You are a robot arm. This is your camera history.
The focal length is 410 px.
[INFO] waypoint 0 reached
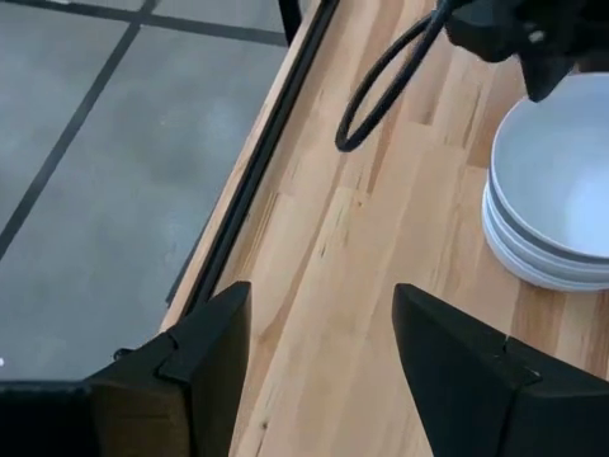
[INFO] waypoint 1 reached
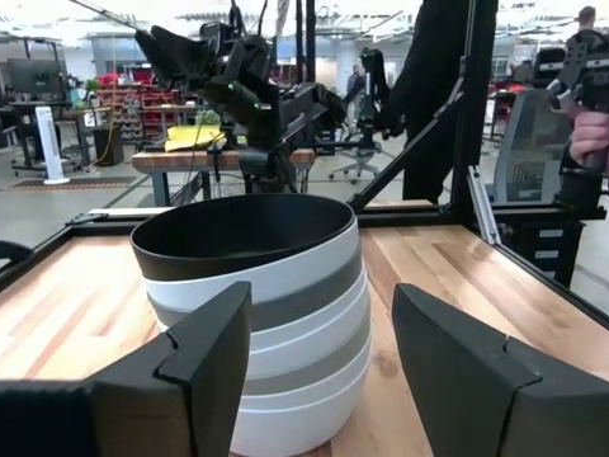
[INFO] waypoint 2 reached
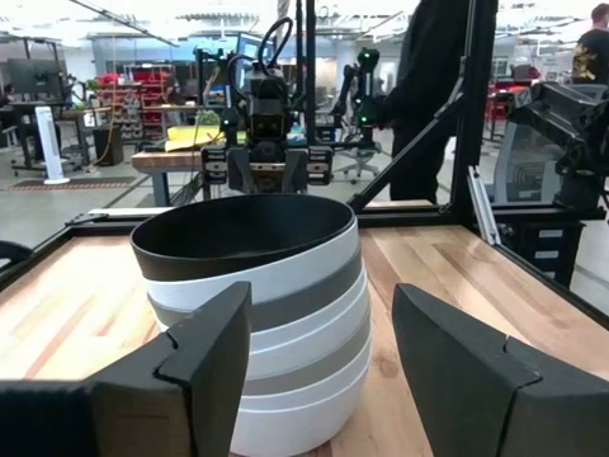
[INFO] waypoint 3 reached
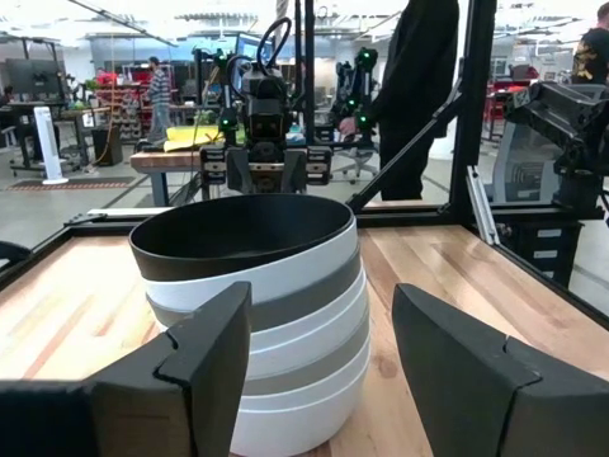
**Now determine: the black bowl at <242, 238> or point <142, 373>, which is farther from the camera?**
The black bowl at <242, 238> is the more distant one.

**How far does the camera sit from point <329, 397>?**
Its depth is about 27.6 centimeters.

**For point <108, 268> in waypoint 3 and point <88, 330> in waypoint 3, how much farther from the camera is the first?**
It's 16.6 centimeters farther away.

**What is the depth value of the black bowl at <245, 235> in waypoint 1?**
36.3 centimeters or so.

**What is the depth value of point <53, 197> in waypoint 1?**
Looks like 416.0 centimeters.

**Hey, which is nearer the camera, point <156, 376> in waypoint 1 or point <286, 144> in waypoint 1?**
That would be point <156, 376> in waypoint 1.

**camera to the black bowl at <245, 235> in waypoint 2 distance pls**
Approximately 36.3 centimeters.

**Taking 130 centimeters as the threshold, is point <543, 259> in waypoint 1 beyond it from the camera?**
no

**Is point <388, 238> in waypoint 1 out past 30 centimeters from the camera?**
yes

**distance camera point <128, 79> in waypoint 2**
Estimated at 496.7 centimeters.

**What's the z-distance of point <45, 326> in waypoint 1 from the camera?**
It's 45.8 centimeters away.

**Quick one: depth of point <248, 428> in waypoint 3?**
Around 26.9 centimeters.

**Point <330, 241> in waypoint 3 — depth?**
Roughly 24.6 centimeters from the viewpoint.

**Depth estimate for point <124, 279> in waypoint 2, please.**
Point <124, 279> in waypoint 2 sits about 57.6 centimeters away.

